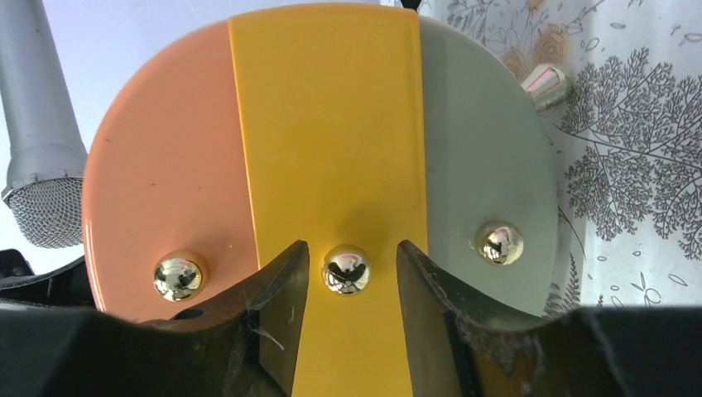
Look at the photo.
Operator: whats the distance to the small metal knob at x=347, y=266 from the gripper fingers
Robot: 0.9 centimeters
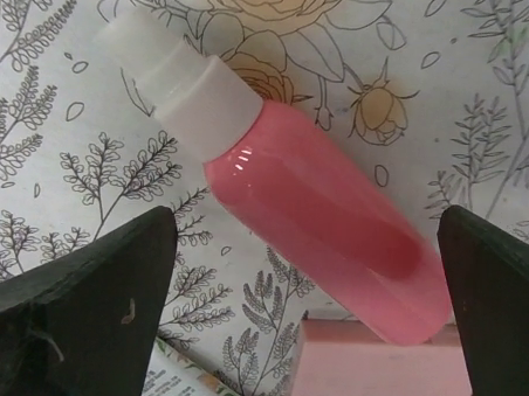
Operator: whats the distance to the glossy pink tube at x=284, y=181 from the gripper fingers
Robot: 3.2 centimeters
